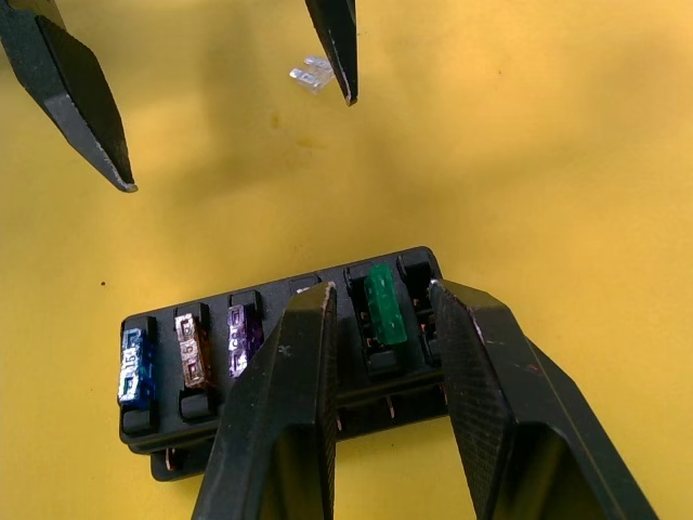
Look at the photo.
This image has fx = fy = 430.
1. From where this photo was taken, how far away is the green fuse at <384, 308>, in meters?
0.107 m
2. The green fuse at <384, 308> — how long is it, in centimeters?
2.2 cm
